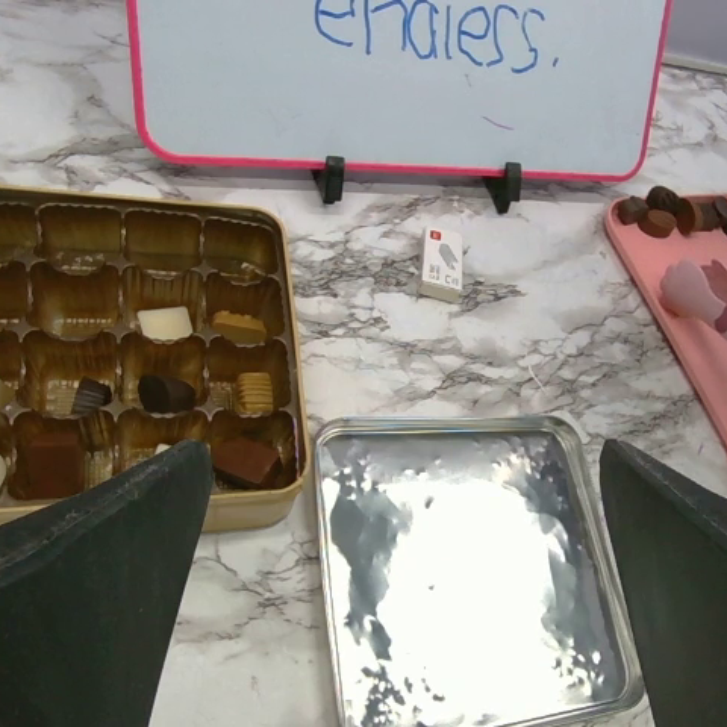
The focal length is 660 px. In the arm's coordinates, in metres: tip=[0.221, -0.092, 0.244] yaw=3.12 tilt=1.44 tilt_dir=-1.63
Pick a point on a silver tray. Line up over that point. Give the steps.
Silver tray: at (474, 605)
Going straight down, the gripper lands at: (269, 638)
Error right in the image ≈ 0.114 m
Error up in the image ≈ 0.024 m
Image right, in the arm's axes = (cos(yaw), sin(yaw)) = (cos(3.12), sin(3.12)) = (-1.000, 0.022)
Image up, in the arm's axes = (-sin(yaw), cos(yaw)) = (-0.022, -1.000)
Move = error right · image right + error up · image up = 0.114 · (-1.000, 0.022) + 0.024 · (-0.022, -1.000) = (-0.115, -0.021) m
New position = tip + move = (0.221, -0.092) + (-0.115, -0.021) = (0.106, -0.113) m
Distance to move = √((-0.115)² + (-0.021)²) = 0.117 m
Lined up already (within 0.02 m)? 0.117 ≥ 0.02, so no
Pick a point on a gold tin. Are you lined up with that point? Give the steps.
Gold tin: at (43, 265)
Going straight down, the gripper lands at: (269, 638)
Error right in the image ≈ -0.144 m
Error up in the image ≈ 0.163 m
Image right, in the arm's axes = (cos(yaw), sin(yaw)) = (cos(3.12), sin(3.12)) = (-1.000, 0.022)
Image up, in the arm's axes = (-sin(yaw), cos(yaw)) = (-0.022, -1.000)
Move = error right · image right + error up · image up = -0.144 · (-1.000, 0.022) + 0.163 · (-0.022, -1.000) = (0.140, -0.166) m
New position = tip + move = (0.221, -0.092) + (0.140, -0.166) = (0.361, -0.258) m
Distance to move = √(0.140² + (-0.166)²) = 0.217 m
Lined up (within 0.02 m)? 0.217 ≥ 0.02, so no
